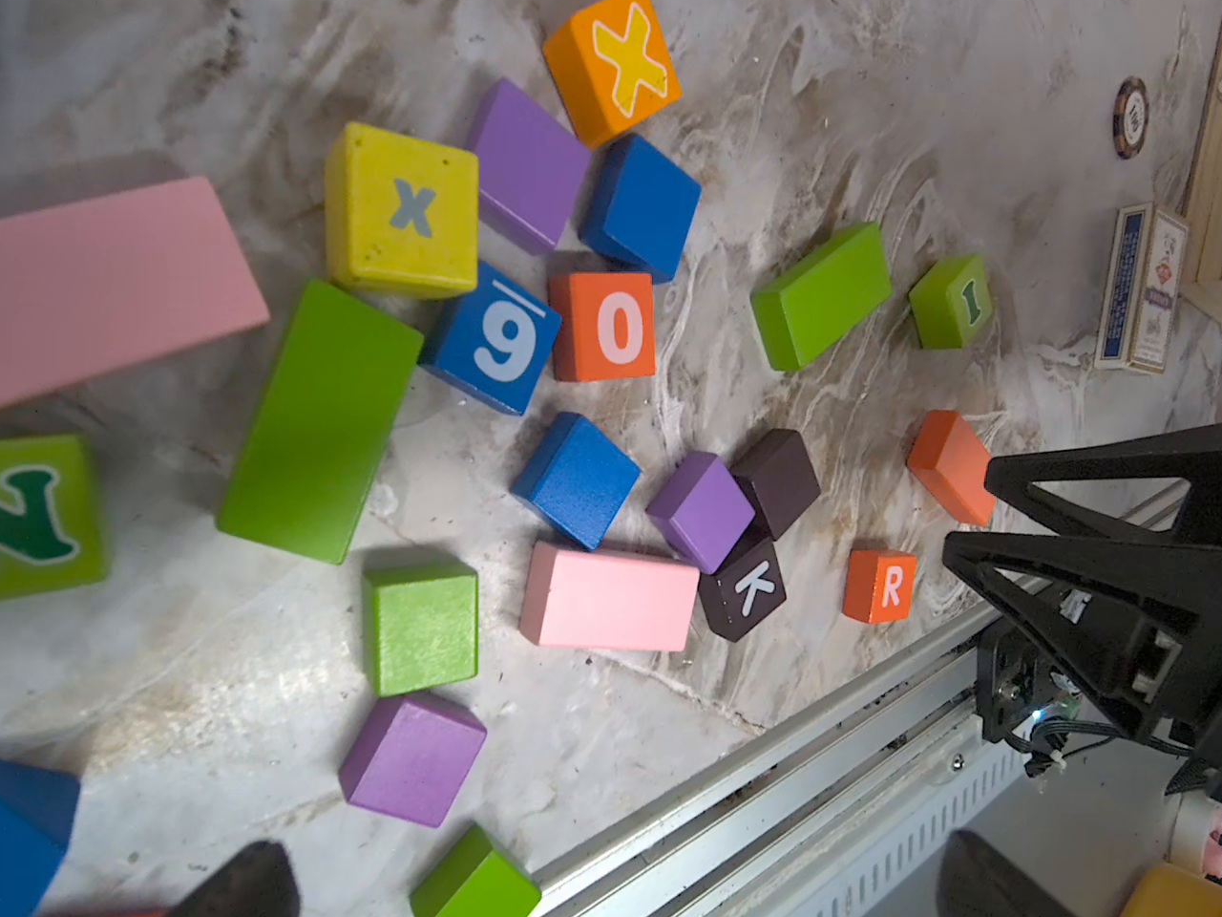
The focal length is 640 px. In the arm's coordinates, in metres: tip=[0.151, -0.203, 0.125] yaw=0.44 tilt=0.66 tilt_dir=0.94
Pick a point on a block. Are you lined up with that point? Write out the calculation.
Block: at (304, 476)
Going straight down, the gripper lands at: (409, 642)
Error right in the picture ≈ -0.023 m
Error up in the picture ≈ 0.045 m
Picture right, in the arm's axes = (cos(yaw), sin(yaw)) = (cos(0.44), sin(0.44)) = (0.905, 0.426)
Picture up, in the arm's axes = (-sin(yaw), cos(yaw)) = (-0.426, 0.905)
Move = error right · picture right + error up · picture up = -0.023 · (0.905, 0.426) + 0.045 · (-0.426, 0.905) = (-0.040, 0.031) m
New position = tip + move = (0.151, -0.203) + (-0.040, 0.031) = (0.111, -0.172) m
Distance to move = √((-0.040)² + 0.031²) = 0.051 m
Lined up (within 0.02 m)? 0.051 ≥ 0.02, so no
